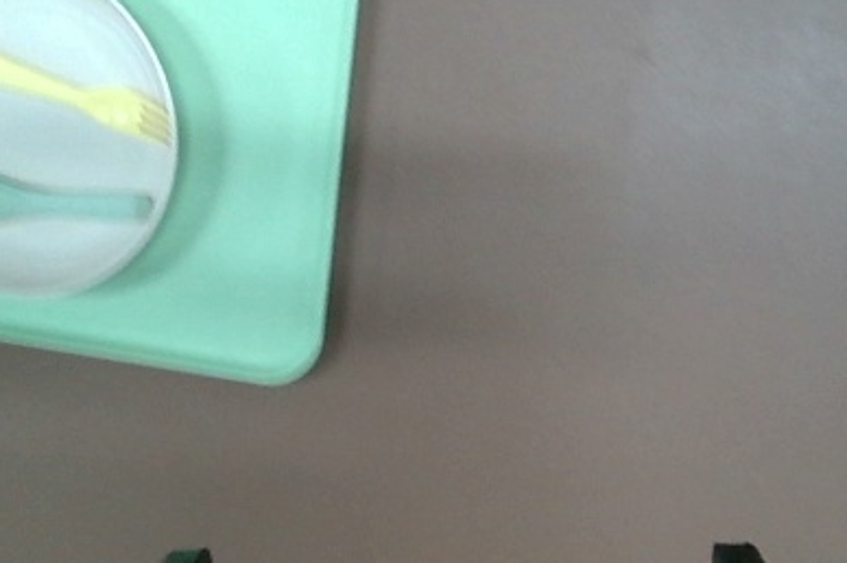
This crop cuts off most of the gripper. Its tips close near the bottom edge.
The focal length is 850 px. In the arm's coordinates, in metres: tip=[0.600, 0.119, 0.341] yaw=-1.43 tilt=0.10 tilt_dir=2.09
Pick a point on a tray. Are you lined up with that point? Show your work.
Tray: pixel (245, 3)
Where the gripper would land: (552, 265)
Error right in the image ≈ -0.175 m
Error up in the image ≈ 0.152 m
Image right, in the arm's axes = (cos(yaw), sin(yaw)) = (cos(-1.43), sin(-1.43)) = (0.140, -0.990)
Image up, in the arm's axes = (-sin(yaw), cos(yaw)) = (0.990, 0.140)
Move = error right · image right + error up · image up = -0.175 · (0.140, -0.990) + 0.152 · (0.990, 0.140) = (0.126, 0.195) m
Goal = tip + move = (0.600, 0.119) + (0.126, 0.195) = (0.726, 0.314) m
Distance to move = √(0.126² + 0.195²) = 0.232 m
Lined up (within 0.02 m)? 0.232 ≥ 0.02, so no
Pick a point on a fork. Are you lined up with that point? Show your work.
Fork: pixel (129, 112)
Where the gripper would land: (552, 265)
Error right in the image ≈ -0.245 m
Error up in the image ≈ 0.091 m
Image right, in the arm's axes = (cos(yaw), sin(yaw)) = (cos(-1.43), sin(-1.43)) = (0.140, -0.990)
Image up, in the arm's axes = (-sin(yaw), cos(yaw)) = (0.990, 0.140)
Move = error right · image right + error up · image up = -0.245 · (0.140, -0.990) + 0.091 · (0.990, 0.140) = (0.056, 0.255) m
Goal = tip + move = (0.600, 0.119) + (0.056, 0.255) = (0.656, 0.374) m
Distance to move = √(0.056² + 0.255²) = 0.261 m
Lined up (within 0.02 m)? 0.261 ≥ 0.02, so no
